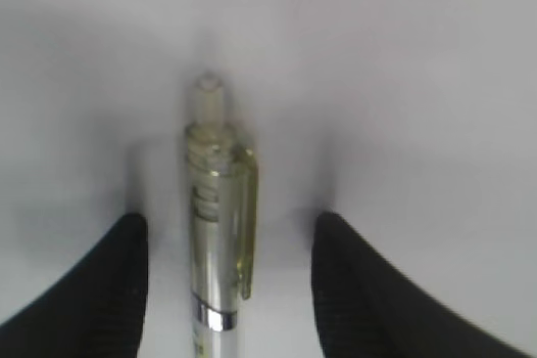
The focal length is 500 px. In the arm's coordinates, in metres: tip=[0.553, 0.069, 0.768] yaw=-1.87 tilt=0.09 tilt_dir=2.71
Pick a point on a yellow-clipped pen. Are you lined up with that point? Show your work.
Yellow-clipped pen: at (221, 196)
Spot straight below the gripper: (230, 251)
Gap right in the image ≈ -0.003 m
Gap up in the image ≈ 0.019 m
Image right, in the arm's axes = (cos(yaw), sin(yaw)) = (cos(-1.87), sin(-1.87)) = (-0.295, -0.956)
Image up, in the arm's axes = (-sin(yaw), cos(yaw)) = (0.956, -0.295)
Move = gap right * image right + gap up * image up = -0.003 * (-0.295, -0.956) + 0.019 * (0.956, -0.295) = (0.019, -0.003) m
New position = tip + move = (0.553, 0.069) + (0.019, -0.003) = (0.572, 0.066) m
Length of the move = sqrt(0.019^2 + (-0.003)^2) = 0.019 m
Lined up (within 0.02 m)? 0.019 < 0.02, so yes
